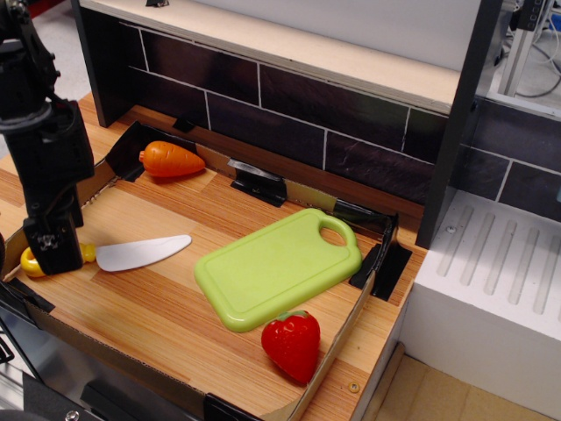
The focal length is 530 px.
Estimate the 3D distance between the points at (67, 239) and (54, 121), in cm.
7.7
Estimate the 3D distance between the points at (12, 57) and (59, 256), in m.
0.133
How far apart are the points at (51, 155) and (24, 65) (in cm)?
5.8
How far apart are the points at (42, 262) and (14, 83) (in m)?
0.118
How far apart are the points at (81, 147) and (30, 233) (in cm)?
6.4
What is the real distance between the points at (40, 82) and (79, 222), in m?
0.132
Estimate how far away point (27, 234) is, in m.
0.342
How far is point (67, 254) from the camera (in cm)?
37.0
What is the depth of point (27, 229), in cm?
34.0
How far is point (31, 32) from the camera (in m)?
0.317
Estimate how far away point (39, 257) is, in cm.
35.5
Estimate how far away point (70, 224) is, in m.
0.350
